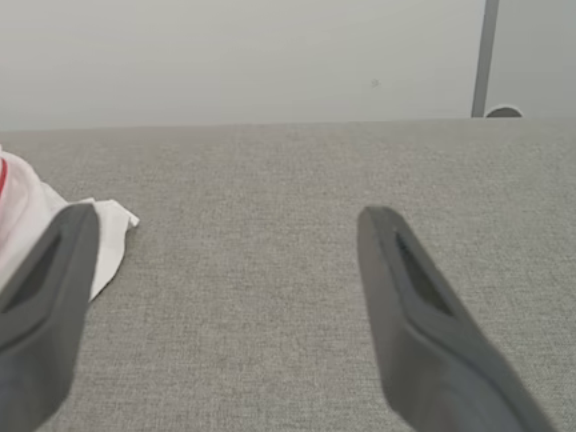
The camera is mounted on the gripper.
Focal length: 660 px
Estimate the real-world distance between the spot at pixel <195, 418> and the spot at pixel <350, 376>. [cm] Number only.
6.3

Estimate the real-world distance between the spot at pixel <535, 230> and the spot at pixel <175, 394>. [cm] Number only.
20.7

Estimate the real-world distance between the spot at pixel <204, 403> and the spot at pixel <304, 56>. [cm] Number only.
45.8

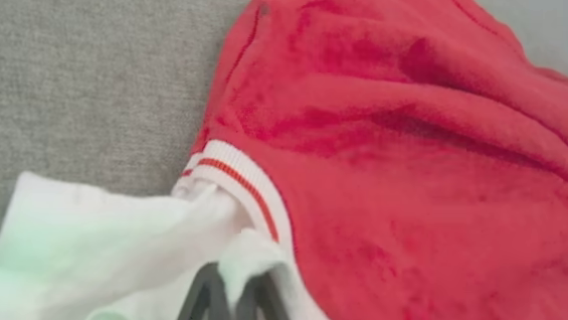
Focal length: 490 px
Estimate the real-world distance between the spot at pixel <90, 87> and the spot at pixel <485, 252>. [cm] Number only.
15.1

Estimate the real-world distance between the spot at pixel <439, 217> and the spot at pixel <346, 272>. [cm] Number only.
5.5

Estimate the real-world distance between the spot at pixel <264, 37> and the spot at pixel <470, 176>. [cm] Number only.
10.4

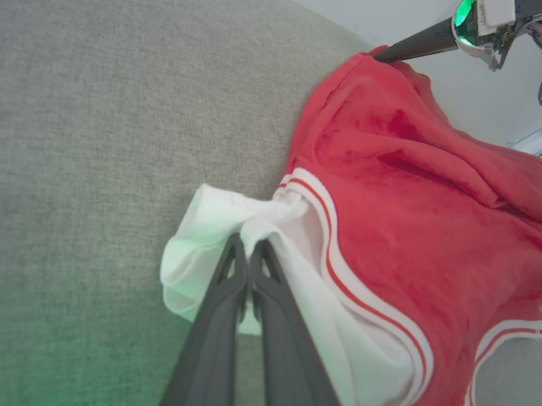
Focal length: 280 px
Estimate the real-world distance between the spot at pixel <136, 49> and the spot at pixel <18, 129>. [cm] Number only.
7.3

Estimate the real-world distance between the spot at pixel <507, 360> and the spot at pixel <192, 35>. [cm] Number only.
30.6

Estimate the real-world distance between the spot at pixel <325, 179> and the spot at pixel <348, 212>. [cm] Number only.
2.1

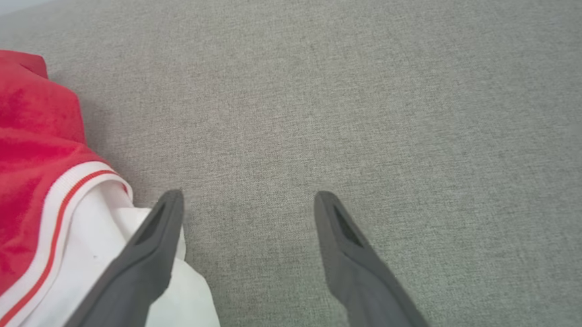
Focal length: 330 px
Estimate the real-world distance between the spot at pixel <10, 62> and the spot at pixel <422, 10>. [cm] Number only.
29.5

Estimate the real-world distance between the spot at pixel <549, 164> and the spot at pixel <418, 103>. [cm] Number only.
7.3

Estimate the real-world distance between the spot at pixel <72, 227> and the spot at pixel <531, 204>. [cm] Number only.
22.9

